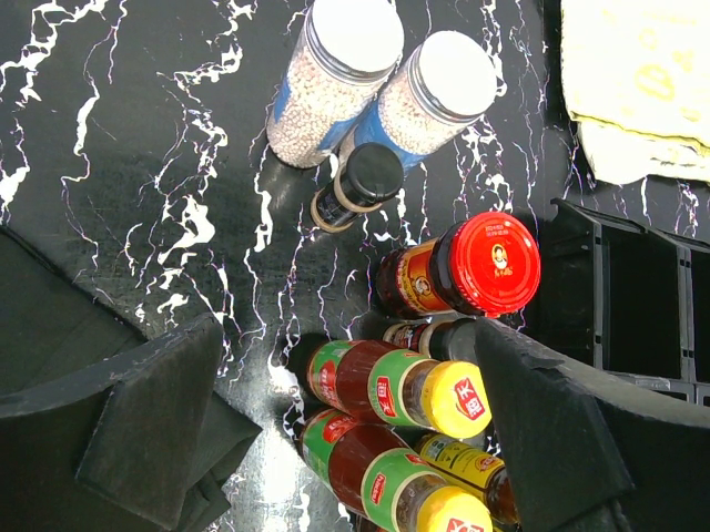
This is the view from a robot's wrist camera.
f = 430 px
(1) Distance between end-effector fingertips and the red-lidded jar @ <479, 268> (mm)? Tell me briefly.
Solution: Around 143 mm, I'd say.
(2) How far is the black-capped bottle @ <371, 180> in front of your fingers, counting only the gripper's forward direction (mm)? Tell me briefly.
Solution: 147 mm or so.
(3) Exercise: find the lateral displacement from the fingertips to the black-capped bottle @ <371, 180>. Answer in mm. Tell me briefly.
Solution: My estimate is 10 mm right.
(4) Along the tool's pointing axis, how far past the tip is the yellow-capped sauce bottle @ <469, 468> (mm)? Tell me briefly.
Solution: 10 mm ahead.
